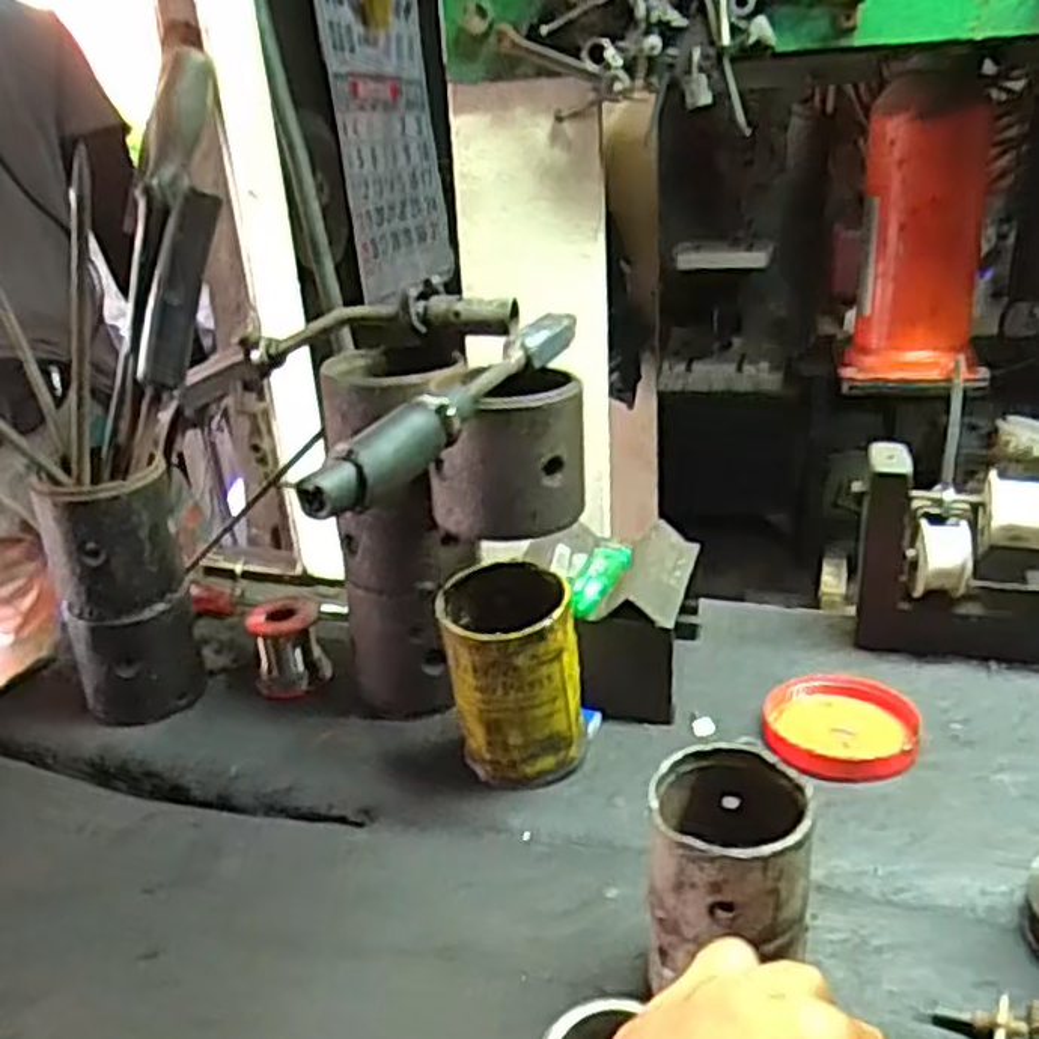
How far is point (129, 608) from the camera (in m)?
0.632
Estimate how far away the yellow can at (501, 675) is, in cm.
58.5
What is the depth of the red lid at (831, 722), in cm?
60.9
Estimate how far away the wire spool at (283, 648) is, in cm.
70.6
